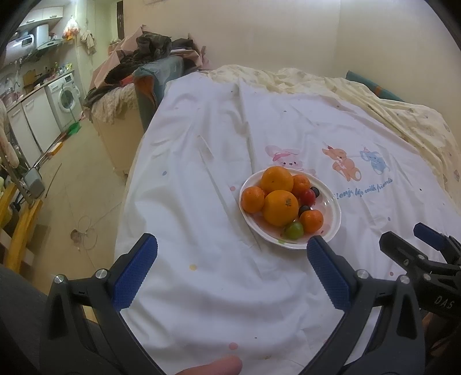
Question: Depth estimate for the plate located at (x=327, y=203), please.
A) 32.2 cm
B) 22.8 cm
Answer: A

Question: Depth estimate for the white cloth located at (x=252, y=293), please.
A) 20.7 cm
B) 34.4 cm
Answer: A

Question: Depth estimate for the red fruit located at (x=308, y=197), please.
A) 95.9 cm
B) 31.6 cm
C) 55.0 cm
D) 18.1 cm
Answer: B

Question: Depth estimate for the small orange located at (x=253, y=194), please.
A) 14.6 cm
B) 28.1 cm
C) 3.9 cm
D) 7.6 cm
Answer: B

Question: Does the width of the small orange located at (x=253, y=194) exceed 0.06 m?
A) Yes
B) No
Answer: B

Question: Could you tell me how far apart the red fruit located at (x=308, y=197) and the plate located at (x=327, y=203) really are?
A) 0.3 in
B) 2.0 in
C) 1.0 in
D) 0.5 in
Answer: B

